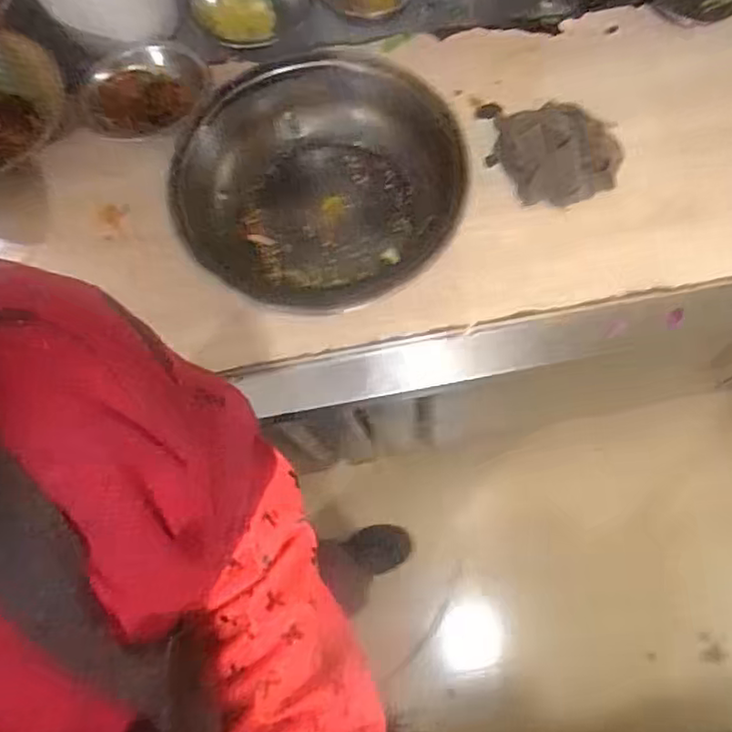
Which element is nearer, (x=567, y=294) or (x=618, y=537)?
(x=567, y=294)

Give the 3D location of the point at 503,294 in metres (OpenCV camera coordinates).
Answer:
(0.173, -0.090, 0.778)

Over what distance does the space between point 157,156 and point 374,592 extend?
1.061m

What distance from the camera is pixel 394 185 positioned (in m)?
0.836

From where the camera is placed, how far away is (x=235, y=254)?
822mm

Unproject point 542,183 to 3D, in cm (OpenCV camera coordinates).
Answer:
(23.2, -24.1, 80.4)

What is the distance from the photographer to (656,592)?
1410mm

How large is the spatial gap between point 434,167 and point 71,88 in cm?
47.1

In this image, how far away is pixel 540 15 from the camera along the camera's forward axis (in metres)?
0.918

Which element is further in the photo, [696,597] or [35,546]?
[696,597]

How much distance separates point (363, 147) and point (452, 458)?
782 mm

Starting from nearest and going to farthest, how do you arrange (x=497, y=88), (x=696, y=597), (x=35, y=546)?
(x=35, y=546) < (x=497, y=88) < (x=696, y=597)

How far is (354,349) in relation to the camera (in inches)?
30.80

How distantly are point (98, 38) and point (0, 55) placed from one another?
120 mm

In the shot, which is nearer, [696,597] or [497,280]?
[497,280]

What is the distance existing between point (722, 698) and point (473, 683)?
52.3cm

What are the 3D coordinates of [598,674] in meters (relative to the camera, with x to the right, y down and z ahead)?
(0.515, 0.677, 1.393)

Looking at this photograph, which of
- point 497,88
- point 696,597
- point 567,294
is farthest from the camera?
point 696,597

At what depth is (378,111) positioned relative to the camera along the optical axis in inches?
32.17

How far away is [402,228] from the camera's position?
810 millimetres

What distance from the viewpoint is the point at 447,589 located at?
4.898ft

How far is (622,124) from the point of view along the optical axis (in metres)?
0.822

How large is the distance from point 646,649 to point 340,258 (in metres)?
1.149
